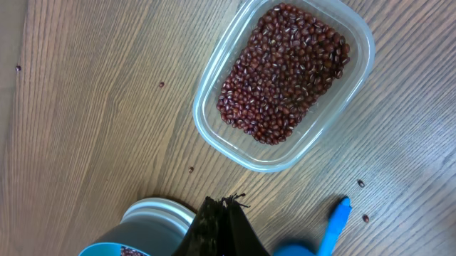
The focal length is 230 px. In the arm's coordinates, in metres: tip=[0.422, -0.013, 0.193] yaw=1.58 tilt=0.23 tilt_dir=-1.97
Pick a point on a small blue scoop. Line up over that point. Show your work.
Small blue scoop: pixel (331, 237)
Going straight down, the gripper lands at: (260, 107)
Error right in the picture ≈ 0.101 m
Error up in the picture ≈ -0.172 m
Picture right, in the arm's axes = (cos(yaw), sin(yaw)) = (cos(1.58), sin(1.58)) = (-0.009, 1.000)
Picture up, in the arm's axes = (-sin(yaw), cos(yaw)) = (-1.000, -0.009)
Move = error right × picture right + error up × picture up = 0.101 × (-0.009, 1.000) + (-0.172) × (-1.000, -0.009) = (0.171, 0.103) m
Target = tip + move = (0.422, -0.013) + (0.171, 0.103) = (0.593, 0.090) m
Length of the move = √(0.171² + 0.103²) = 0.200 m
Already lined up (within 0.02 m)? 0.200 ≥ 0.02, so no
